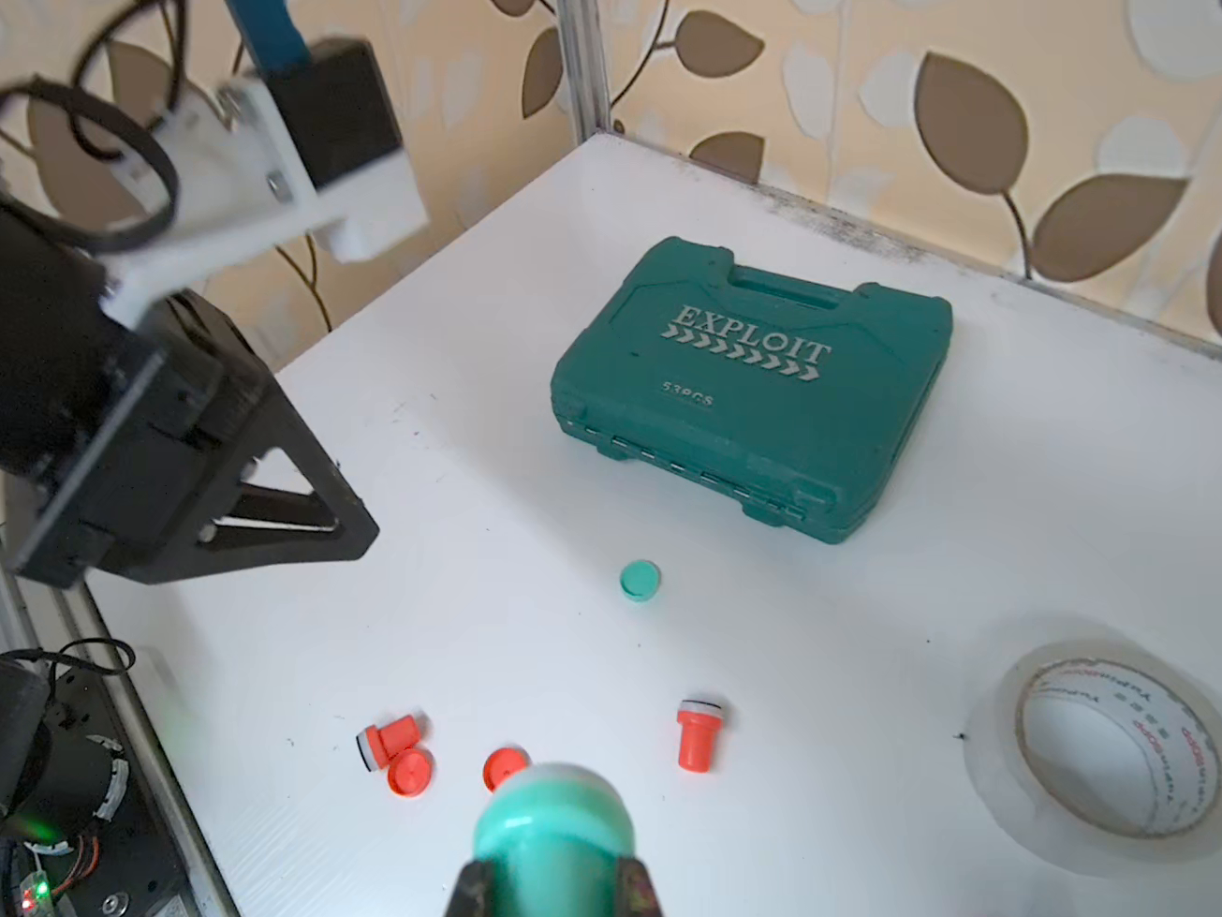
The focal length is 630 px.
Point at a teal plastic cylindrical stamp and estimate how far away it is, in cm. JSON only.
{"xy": [552, 833], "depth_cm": 9.5}
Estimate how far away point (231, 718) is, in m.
0.443
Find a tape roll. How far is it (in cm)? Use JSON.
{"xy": [1102, 751], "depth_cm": 33.1}
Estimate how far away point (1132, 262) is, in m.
0.457
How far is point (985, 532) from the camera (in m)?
0.407
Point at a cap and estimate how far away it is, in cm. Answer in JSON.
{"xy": [409, 771], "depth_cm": 39.7}
